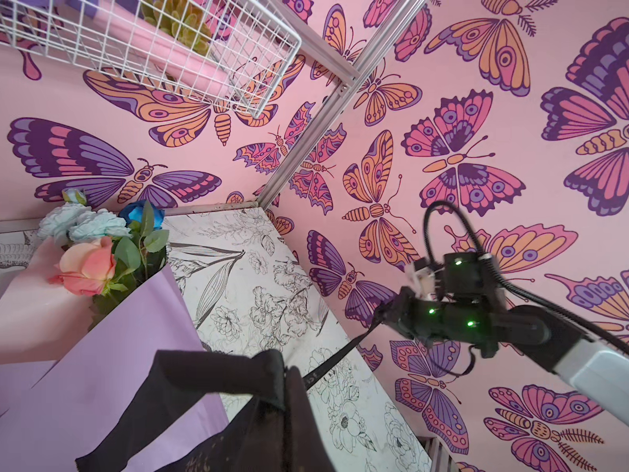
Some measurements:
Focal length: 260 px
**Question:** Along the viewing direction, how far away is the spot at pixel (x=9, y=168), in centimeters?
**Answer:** Close to 30.0cm.

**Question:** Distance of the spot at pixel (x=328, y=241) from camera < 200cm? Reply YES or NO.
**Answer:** YES

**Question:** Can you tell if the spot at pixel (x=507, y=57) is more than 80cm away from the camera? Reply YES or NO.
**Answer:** NO

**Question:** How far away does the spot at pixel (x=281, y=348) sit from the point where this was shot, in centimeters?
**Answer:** The camera is 52.8cm from the spot at pixel (x=281, y=348).

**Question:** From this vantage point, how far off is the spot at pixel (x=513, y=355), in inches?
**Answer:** Roughly 23.1in from the viewpoint.

